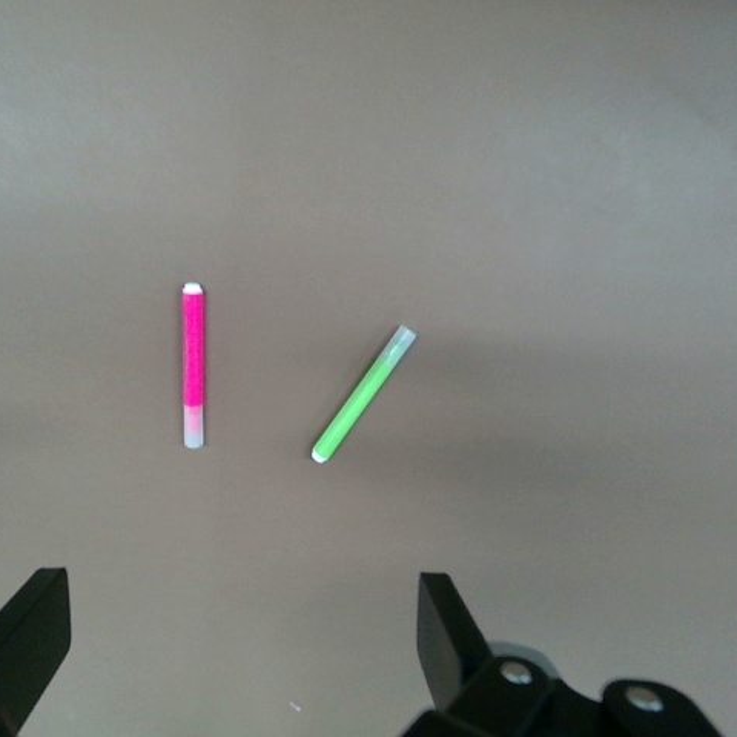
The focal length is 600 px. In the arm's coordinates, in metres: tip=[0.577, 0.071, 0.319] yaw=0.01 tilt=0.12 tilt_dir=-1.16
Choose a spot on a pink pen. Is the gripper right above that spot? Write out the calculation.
Pink pen: pixel (191, 290)
Going straight down, the gripper lands at: (252, 354)
Gap right in the image ≈ -0.046 m
Gap up in the image ≈ 0.052 m
Image right, in the arm's axes = (cos(yaw), sin(yaw)) = (cos(0.01), sin(0.01)) = (1.000, 0.010)
Image up, in the arm's axes = (-sin(yaw), cos(yaw)) = (-0.010, 1.000)
Move = gap right × image right + gap up × image up = -0.046 × (1.000, 0.010) + 0.052 × (-0.010, 1.000) = (-0.047, 0.052) m
Goal = tip + move = (0.577, 0.071) + (-0.047, 0.052) = (0.530, 0.123) m
Distance to move = √((-0.047)² + 0.052²) = 0.070 m
Lined up (within 0.02 m)? 0.070 ≥ 0.02, so no
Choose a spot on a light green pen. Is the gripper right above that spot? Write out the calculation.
Light green pen: pixel (403, 338)
Going straight down, the gripper lands at: (252, 354)
Gap right in the image ≈ 0.120 m
Gap up in the image ≈ 0.012 m
Image right, in the arm's axes = (cos(yaw), sin(yaw)) = (cos(0.01), sin(0.01)) = (1.000, 0.010)
Image up, in the arm's axes = (-sin(yaw), cos(yaw)) = (-0.010, 1.000)
Move = gap right × image right + gap up × image up = 0.120 × (1.000, 0.010) + 0.012 × (-0.010, 1.000) = (0.120, 0.013) m
Goal = tip + move = (0.577, 0.071) + (0.120, 0.013) = (0.697, 0.084) m
Distance to move = √(0.120² + 0.013²) = 0.121 m
Lined up (within 0.02 m)? 0.121 ≥ 0.02, so no
